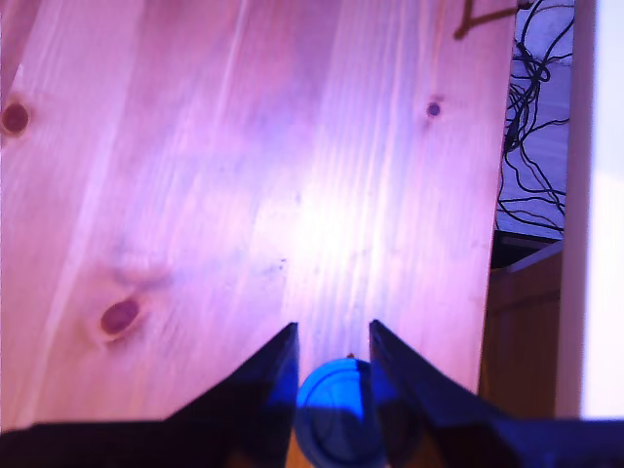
Input: Check whether the spot at [52, 134] lies at a greater depth than the spot at [390, 363]. Yes or no?
Output: Yes
Input: Now find how far the spot at [221, 59] is from the table near [245, 175]. Answer in cm.
Output: 7.0 centimetres
Input: Measure the spot at [390, 363] to the spot at [272, 212], straight line. Answer in cm.
Output: 15.7 centimetres
Input: What depth would a depth sensor at the camera report for the table near [245, 175]? Answer in cm.
Output: 25.0 centimetres
